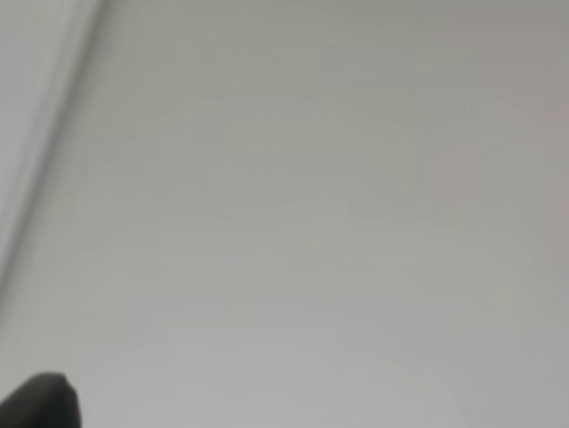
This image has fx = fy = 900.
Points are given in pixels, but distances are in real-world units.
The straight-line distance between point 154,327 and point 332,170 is 6 centimetres.
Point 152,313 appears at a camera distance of 22 centimetres.
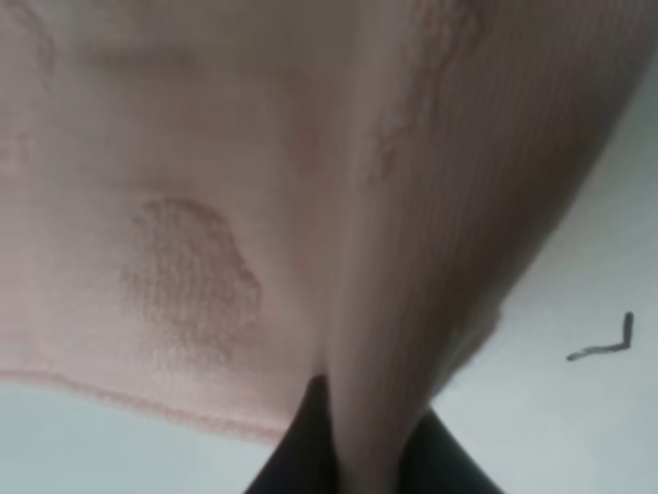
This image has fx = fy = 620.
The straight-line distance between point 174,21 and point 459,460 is 9 centimetres.
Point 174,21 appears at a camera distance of 11 centimetres.
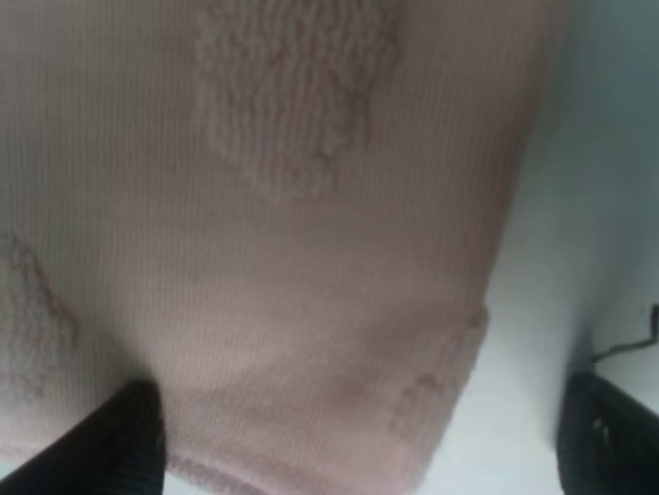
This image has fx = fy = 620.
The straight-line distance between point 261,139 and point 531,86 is 4 centimetres.
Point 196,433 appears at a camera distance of 13 centimetres.
